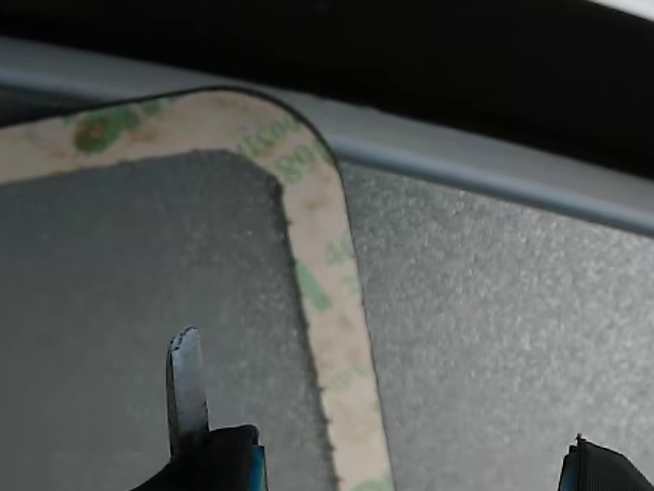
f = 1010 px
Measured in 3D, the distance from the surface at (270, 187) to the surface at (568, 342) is 2.6 inches.
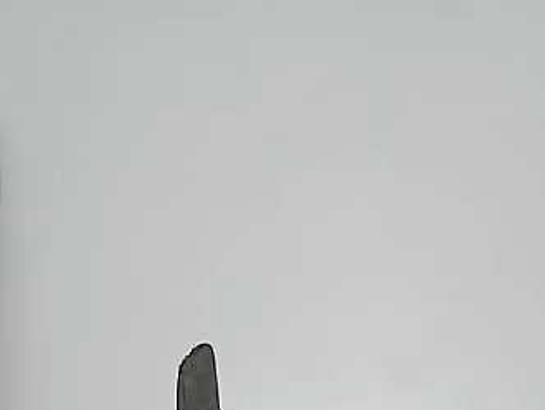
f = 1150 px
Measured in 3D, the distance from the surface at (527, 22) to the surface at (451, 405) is 5.0 inches.
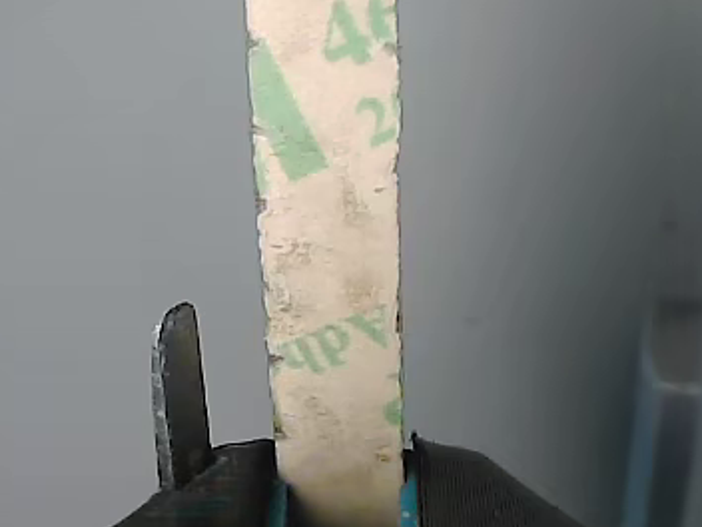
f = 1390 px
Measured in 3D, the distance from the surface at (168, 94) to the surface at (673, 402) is 3.1 inches.
